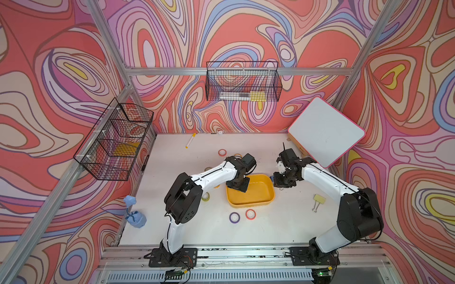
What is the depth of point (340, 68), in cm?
91.3
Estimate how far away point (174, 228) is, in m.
0.550
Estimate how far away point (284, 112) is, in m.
1.148
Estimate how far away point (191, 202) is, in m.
0.486
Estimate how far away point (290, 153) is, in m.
0.730
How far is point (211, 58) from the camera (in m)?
0.887
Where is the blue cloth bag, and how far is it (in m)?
(138, 219), 0.785 m
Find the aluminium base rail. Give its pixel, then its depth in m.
(270, 263), 0.741 m
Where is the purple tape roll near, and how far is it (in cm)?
(234, 217), 85.7 cm
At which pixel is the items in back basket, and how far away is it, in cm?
(225, 95), 83.3 cm
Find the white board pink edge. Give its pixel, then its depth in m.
(327, 136), 0.978 m
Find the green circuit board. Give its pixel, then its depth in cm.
(174, 273), 71.9 cm
